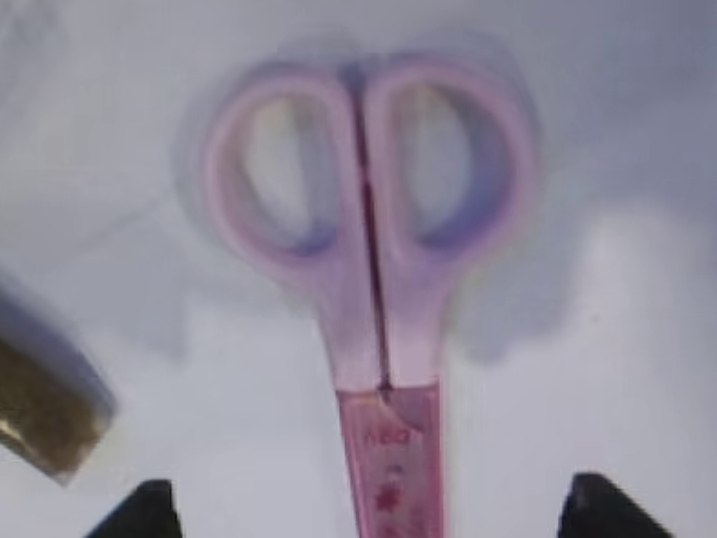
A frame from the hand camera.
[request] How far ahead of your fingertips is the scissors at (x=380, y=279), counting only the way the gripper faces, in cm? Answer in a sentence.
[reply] Along where the gripper points, the separation between its tips and the scissors at (x=380, y=279) is 4.0 centimetres.
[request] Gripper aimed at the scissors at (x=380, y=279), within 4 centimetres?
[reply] yes
